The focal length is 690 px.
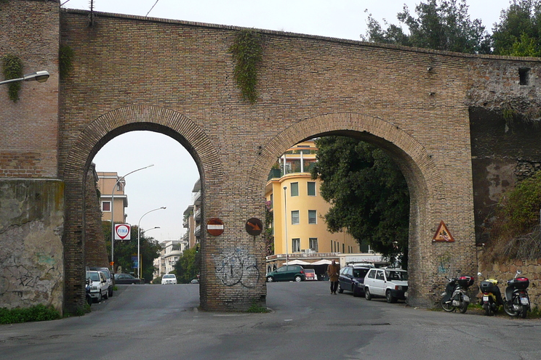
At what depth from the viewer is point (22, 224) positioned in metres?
16.9

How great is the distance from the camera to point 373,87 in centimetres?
2154

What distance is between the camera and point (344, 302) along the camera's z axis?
25.4 m

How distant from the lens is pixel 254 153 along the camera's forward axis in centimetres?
2001

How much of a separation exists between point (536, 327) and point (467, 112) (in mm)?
9579

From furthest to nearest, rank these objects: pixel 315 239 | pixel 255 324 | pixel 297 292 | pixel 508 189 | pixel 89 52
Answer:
pixel 315 239
pixel 297 292
pixel 508 189
pixel 89 52
pixel 255 324

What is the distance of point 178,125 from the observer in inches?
767

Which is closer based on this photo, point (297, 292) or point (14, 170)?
point (14, 170)

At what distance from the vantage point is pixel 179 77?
19.7 meters

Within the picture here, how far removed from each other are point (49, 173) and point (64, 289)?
124 inches

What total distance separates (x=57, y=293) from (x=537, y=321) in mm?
11593

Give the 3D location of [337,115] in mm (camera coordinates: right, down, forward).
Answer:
(2009, -1961, 21023)

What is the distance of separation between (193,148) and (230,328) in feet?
21.7

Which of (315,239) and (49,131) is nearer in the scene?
(49,131)

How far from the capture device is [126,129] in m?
19.7

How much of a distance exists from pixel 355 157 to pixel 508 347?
706 inches

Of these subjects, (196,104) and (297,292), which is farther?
(297,292)

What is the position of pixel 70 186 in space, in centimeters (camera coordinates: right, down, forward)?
(-546, 19, 1844)

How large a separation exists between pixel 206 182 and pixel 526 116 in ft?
36.1

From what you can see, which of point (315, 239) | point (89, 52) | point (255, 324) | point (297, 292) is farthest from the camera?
point (315, 239)

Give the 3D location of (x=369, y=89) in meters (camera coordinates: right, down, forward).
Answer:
(3.00, -2.78, 21.47)

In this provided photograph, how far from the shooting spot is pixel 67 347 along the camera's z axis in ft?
37.1

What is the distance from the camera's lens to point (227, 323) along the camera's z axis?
15.9 metres
